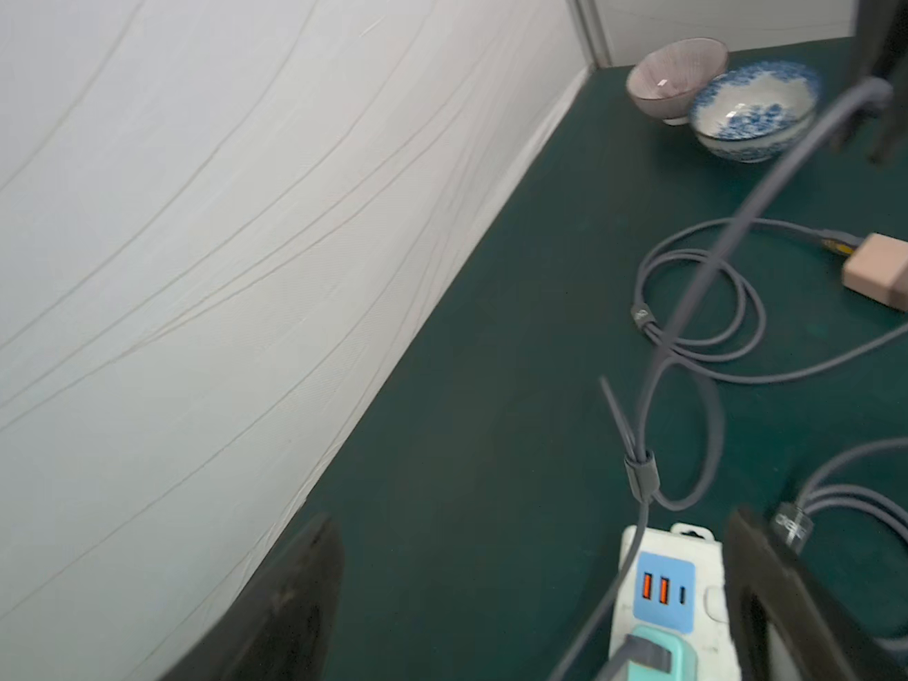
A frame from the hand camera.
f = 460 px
The gripper, to aim squarely at the white power strip at (668, 597), must move in the image down.
The white power strip at (668, 597) lies ahead of the gripper tips, along the gripper axis, by 10.2 cm.
Relative to my fingers, the white power strip at (668, 597) is on my right.
